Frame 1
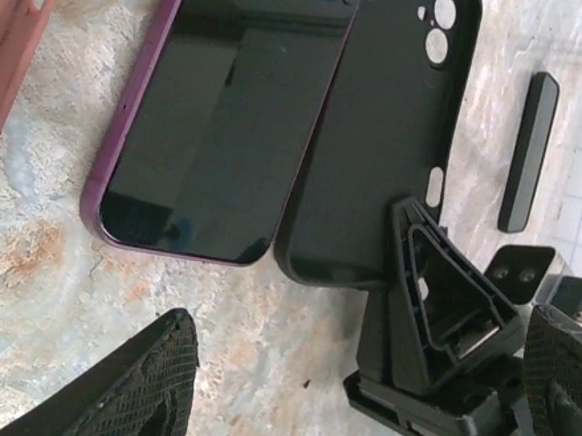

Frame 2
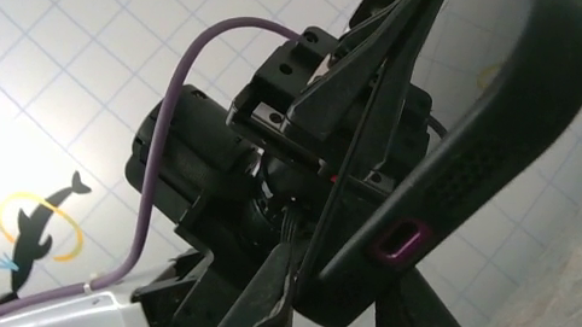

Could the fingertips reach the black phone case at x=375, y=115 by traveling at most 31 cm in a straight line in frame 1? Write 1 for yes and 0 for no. 1
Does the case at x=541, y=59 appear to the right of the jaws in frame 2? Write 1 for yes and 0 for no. 1
